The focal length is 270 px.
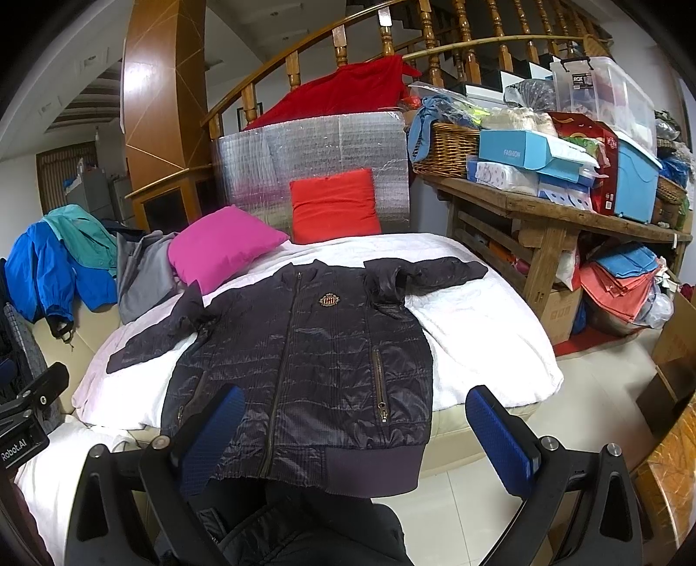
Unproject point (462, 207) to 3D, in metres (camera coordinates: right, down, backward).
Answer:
(0.567, -0.508, -1.230)

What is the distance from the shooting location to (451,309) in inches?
23.21

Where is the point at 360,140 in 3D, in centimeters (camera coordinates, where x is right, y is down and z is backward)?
(4.1, -79.3, -111.0)

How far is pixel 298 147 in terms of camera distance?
1.125m

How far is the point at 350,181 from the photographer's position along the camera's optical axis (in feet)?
3.849

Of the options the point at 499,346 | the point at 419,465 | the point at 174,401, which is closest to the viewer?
the point at 419,465

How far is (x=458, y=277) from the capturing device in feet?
2.130

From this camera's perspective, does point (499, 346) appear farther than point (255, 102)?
No

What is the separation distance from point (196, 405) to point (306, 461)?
0.221m

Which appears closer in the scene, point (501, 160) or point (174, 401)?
point (174, 401)

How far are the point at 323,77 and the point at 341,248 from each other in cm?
91.9

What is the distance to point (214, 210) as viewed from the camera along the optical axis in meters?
1.218

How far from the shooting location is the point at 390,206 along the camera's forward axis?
128.4cm

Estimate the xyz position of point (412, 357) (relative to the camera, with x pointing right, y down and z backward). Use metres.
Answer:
(0.102, 0.086, -0.441)

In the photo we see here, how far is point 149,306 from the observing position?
0.740 m

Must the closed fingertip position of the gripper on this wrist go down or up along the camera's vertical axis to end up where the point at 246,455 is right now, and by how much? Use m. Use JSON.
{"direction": "down", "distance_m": 0.161}

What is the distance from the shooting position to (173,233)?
896 mm

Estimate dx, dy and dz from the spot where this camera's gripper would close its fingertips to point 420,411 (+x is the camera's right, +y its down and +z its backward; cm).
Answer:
(10.1, 12.1, -24.2)

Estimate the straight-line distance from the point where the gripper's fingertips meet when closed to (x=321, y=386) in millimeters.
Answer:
294

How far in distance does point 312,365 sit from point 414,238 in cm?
74.0

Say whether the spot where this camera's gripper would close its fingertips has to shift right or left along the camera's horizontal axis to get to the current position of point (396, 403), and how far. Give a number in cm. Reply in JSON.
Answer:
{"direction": "right", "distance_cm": 6.5}

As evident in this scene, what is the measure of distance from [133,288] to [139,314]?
113 millimetres

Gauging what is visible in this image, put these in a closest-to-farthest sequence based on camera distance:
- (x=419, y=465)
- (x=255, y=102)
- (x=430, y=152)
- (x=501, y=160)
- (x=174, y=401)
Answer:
1. (x=419, y=465)
2. (x=174, y=401)
3. (x=501, y=160)
4. (x=430, y=152)
5. (x=255, y=102)

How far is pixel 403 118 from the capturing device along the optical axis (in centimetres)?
100.7

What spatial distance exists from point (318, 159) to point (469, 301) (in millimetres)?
1007

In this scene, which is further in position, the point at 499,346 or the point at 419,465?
the point at 499,346

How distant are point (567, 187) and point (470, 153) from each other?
1.203 feet
